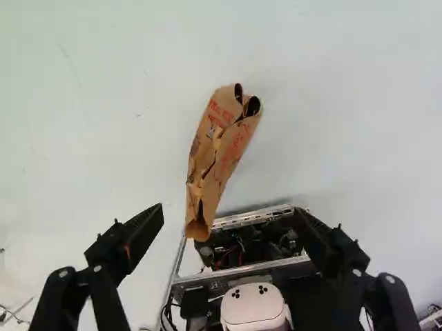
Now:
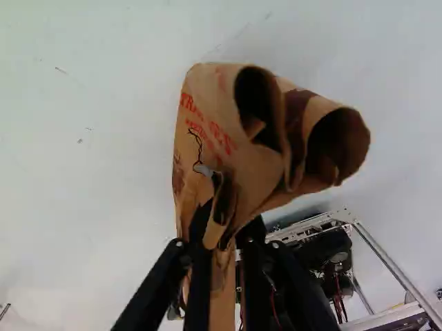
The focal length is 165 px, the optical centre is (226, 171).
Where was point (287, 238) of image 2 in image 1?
[259, 216]
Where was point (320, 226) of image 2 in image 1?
[283, 210]
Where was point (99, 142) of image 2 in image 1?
[150, 118]
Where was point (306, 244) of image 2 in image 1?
[271, 222]
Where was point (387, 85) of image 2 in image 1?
[331, 120]
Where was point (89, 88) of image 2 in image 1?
[157, 86]
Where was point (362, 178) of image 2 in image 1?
[317, 183]
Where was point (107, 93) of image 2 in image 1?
[166, 91]
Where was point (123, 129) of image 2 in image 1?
[168, 113]
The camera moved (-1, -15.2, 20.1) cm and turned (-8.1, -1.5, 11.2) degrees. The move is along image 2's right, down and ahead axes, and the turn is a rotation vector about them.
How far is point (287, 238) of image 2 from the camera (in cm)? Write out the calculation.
In image 1: (259, 216)
Lens distortion: small
Without the rotation = (259, 216) rotated by (8.1, 1.5, -11.2) degrees = (268, 185)
Shift in y = 185 - 238 = -53 px
Pixels from centre = 185 - 171 = 14 px
Depth = (focal length * move down - pixels from centre * move ahead) / shift = (165 * (-15.2) - 14 * 20.1) / (-53) = (-2508 - 281.4) / (-53) = -2789.4 / (-53) = 52.6 cm
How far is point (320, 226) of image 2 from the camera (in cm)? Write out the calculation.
In image 1: (283, 210)
Lens distortion: small
Without the rotation = (283, 210) rotated by (8.1, 1.5, -11.2) degrees = (291, 174)
Shift in y = 174 - 226 = -52 px
Pixels from centre = 174 - 171 = 3 px
Depth = (focal length * move down - pixels from centre * move ahead) / shift = (165 * (-15.2) - 3 * 20.1) / (-52) = (-2508 - 60.3) / (-52) = -2568.3 / (-52) = 49.4 cm
